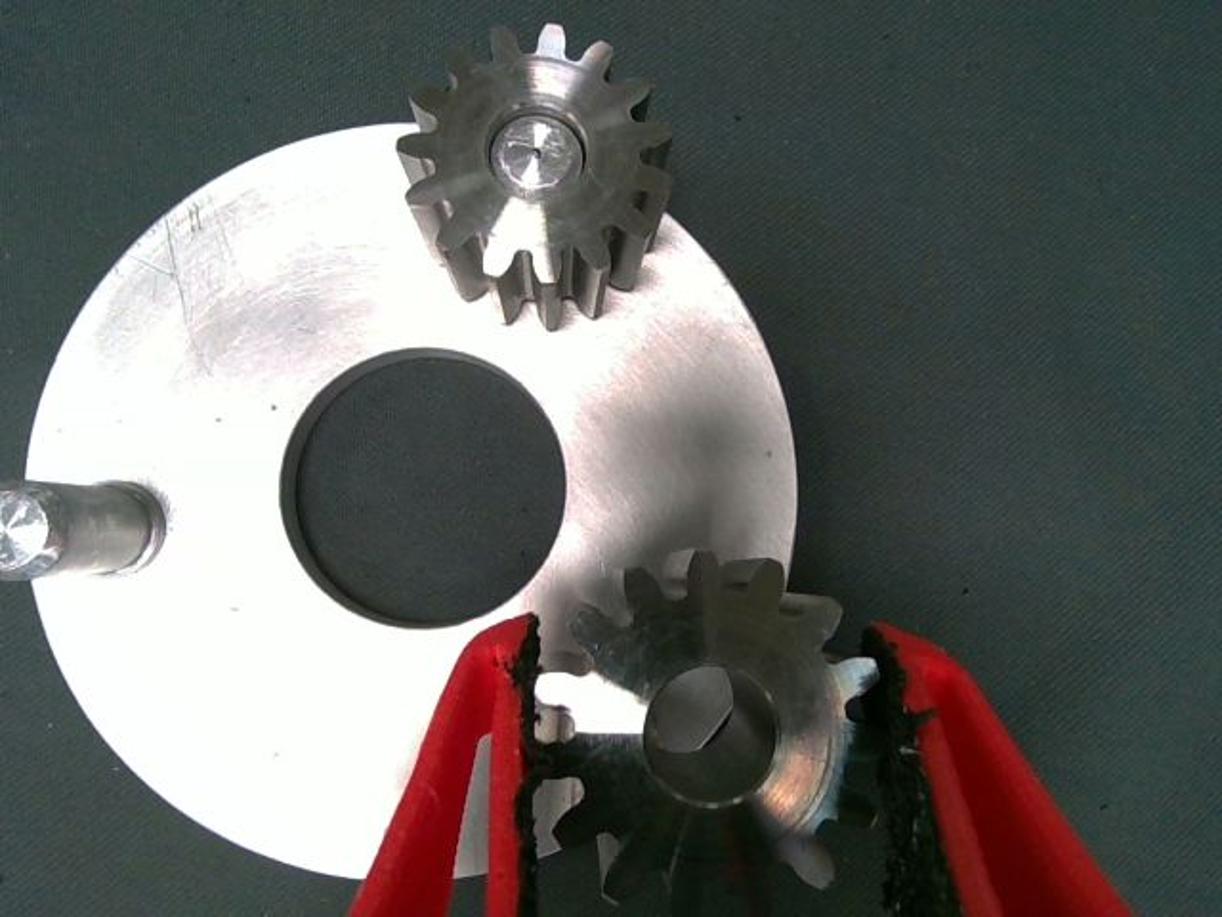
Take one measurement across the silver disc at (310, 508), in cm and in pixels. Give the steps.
Actual span ≈ 13.2 cm
Opposite edges: (71, 688), (683, 231)
Span in pixels = √((683 - 71)² + (688 - 231)²) = 764 px
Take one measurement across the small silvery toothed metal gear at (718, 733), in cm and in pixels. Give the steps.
Actual span ≈ 3.3 cm
Opposite edges: (562, 733), (854, 733)
Span in pixels = 854 - 562 = 292 px
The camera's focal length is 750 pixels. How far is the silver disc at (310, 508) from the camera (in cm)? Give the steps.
Distance = focal length × actual span / span in pixels = 750 × 13.2 / 764 = 13.0 cm
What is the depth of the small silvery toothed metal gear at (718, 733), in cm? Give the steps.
Distance = focal length × actual span / span in pixels = 750 × 3.3 / 292 = 8.5 cm
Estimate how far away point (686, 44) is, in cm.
15.0
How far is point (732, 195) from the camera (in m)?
0.15
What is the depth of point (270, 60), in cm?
14.2
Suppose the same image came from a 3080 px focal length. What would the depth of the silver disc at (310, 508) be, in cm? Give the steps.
Distance = focal length × actual span / span in pixels = 3080 × 13.2 / 764 = 53.2 cm
